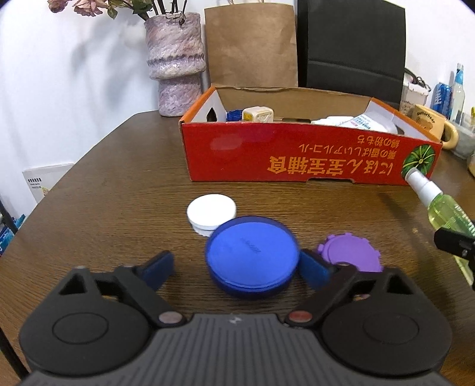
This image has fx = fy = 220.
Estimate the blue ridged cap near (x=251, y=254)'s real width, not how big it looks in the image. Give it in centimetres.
Approx. 6.0 cm.
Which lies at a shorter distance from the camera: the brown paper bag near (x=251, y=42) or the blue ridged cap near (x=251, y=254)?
The blue ridged cap.
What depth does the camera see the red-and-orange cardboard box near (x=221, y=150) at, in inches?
Approx. 8.7 in.
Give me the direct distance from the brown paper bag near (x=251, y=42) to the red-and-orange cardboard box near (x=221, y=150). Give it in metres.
Approx. 0.350 m.
